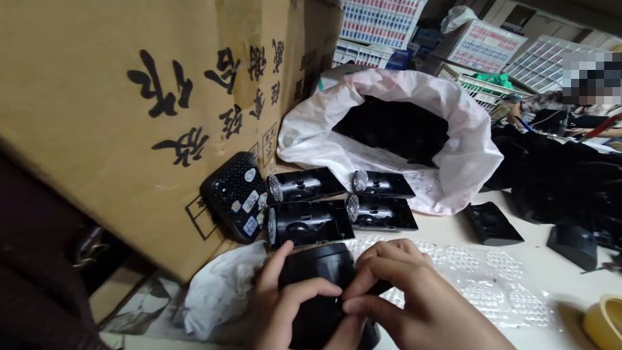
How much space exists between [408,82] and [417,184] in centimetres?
27.6

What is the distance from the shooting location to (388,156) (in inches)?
21.15

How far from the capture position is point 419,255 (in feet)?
0.66

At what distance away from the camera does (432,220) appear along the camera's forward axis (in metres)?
0.39

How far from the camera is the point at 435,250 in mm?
341

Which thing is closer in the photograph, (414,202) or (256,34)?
(256,34)

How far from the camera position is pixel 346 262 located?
9.22 inches

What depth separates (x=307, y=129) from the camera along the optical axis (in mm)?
376

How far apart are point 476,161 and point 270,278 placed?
391 mm

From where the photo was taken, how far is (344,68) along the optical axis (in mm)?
418

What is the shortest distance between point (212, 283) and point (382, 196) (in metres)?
0.27

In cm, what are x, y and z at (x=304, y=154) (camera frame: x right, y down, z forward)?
(-0.9, -5.3, 41.2)

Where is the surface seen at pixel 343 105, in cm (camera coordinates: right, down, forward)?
(5.3, -15.1, 34.1)

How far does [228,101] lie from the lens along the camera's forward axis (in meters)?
0.19

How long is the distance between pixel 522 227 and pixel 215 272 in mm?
577

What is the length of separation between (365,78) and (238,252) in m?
0.35

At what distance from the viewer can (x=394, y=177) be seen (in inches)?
17.27

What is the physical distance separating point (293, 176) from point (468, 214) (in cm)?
35.1

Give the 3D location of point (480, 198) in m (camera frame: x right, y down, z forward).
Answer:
(0.422, 0.077, 0.485)

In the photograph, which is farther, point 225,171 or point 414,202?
point 414,202
